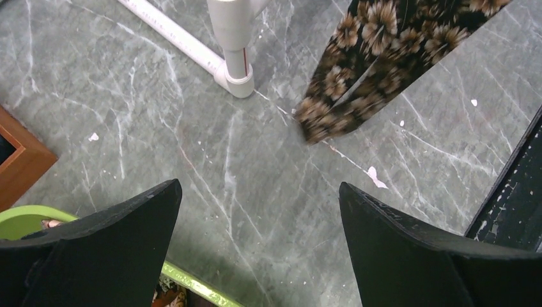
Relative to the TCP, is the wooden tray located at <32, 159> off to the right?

no

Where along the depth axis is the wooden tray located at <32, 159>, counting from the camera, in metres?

0.31 m

